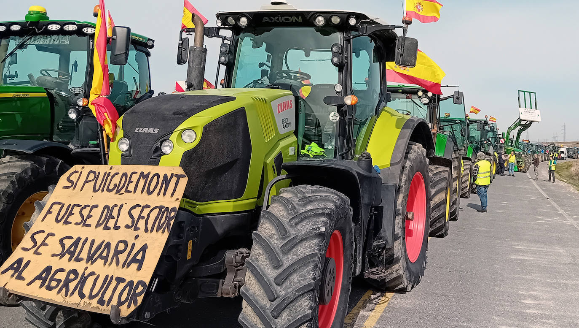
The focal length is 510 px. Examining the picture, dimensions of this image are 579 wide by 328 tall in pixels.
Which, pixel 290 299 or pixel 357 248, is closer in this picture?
pixel 290 299

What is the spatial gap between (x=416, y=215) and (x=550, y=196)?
628 inches

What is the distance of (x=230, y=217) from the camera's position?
11.5 feet

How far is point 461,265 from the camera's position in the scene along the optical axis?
7.01 metres

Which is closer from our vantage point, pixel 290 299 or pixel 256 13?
pixel 290 299

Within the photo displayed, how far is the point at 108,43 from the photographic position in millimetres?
4699

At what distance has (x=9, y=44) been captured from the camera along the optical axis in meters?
6.74

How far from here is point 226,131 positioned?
3455mm

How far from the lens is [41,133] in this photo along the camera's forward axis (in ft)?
21.0

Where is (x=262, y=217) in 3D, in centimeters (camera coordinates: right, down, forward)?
(-17, 34, 325)

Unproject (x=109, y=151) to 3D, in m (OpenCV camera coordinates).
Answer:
(-1.26, -0.09, 3.58)

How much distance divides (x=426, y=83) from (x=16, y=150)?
9222 millimetres

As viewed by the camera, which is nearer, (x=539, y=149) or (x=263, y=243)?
(x=263, y=243)

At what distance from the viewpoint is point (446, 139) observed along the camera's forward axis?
1188 cm

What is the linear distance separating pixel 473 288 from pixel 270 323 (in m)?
3.78

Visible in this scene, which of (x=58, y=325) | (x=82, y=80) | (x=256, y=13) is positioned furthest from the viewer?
(x=82, y=80)

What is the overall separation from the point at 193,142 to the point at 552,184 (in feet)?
91.9

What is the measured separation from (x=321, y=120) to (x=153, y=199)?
6.32 ft

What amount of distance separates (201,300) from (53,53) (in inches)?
155

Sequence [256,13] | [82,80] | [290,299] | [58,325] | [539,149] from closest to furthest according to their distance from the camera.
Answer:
[290,299] → [58,325] → [256,13] → [82,80] → [539,149]

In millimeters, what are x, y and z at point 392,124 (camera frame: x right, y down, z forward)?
(1117, -423, 5531)

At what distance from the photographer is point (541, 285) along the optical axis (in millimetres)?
6316

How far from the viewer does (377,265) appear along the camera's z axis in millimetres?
4992
